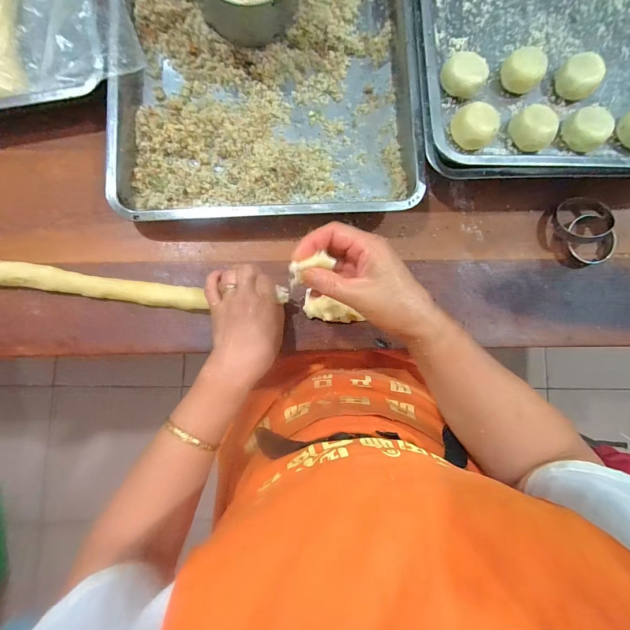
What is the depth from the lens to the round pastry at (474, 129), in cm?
40.3
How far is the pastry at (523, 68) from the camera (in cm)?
41.8
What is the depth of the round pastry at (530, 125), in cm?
40.7
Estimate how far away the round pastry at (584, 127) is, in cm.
41.0
